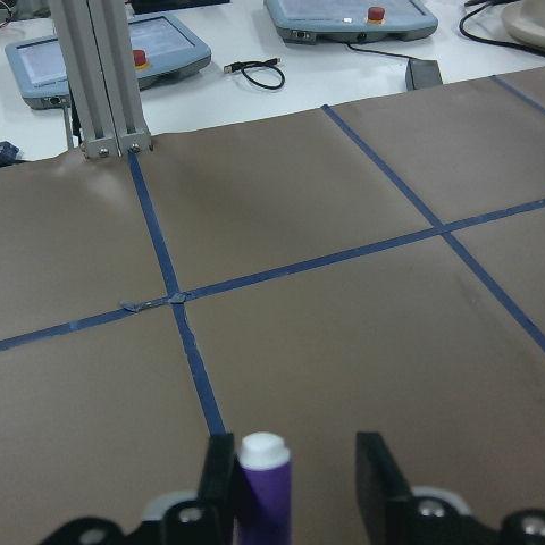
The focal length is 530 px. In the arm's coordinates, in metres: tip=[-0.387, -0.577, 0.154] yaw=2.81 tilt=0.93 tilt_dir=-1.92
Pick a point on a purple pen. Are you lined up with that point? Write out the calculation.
Purple pen: pixel (263, 486)
Where the gripper would land if it went straight down: (294, 463)
Gap right in the image ≈ -0.009 m
Gap up in the image ≈ -0.013 m
Image right, in the arm's axes = (cos(yaw), sin(yaw)) = (cos(2.81), sin(2.81)) = (-0.946, 0.326)
Image up, in the arm's axes = (-sin(yaw), cos(yaw)) = (-0.326, -0.946)
Move = gap right · image right + gap up · image up = -0.009 · (-0.946, 0.326) + (-0.013) · (-0.326, -0.946) = (0.013, 0.009) m
Goal = tip + move = (-0.387, -0.577) + (0.013, 0.009) = (-0.374, -0.568) m
Distance to move = √(0.013² + 0.009²) = 0.016 m
Lined up (within 0.02 m)? 0.016 < 0.02, so yes
